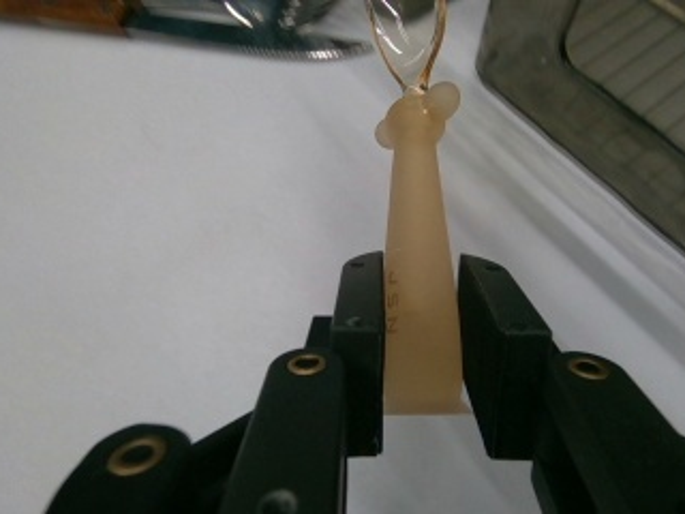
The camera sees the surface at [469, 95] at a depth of 18.1 cm.
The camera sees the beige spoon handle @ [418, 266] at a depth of 9.7 cm.
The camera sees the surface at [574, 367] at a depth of 6.6 cm.
